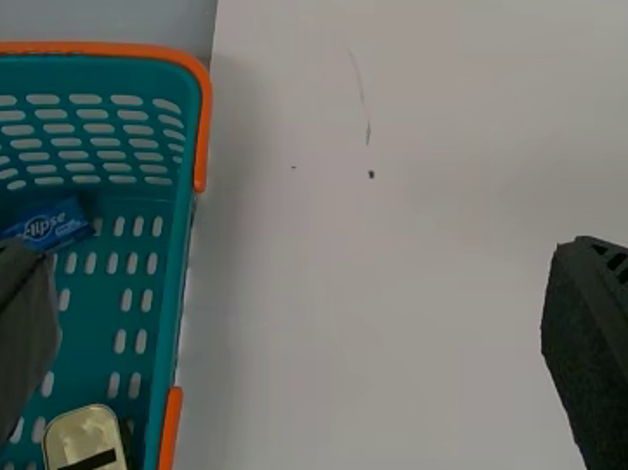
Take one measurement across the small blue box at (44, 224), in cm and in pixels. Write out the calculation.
Physical size ≈ 4.4 cm
Edge pixels: (37, 207), (55, 251)
Size in the image = √((55 - 37)² + (251 - 207)²) = 48 px
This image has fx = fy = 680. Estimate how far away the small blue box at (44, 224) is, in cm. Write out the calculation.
Distance from the camera = focal length × physical size / size in the image = 680 × 4.4 / 48 = 62.3 cm
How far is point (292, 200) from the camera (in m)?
0.49
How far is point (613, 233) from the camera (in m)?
0.49
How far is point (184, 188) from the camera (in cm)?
43.0
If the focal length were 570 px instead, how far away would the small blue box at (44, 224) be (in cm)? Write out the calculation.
Distance from the camera = focal length × physical size / size in the image = 570 × 4.4 / 48 = 52.2 cm
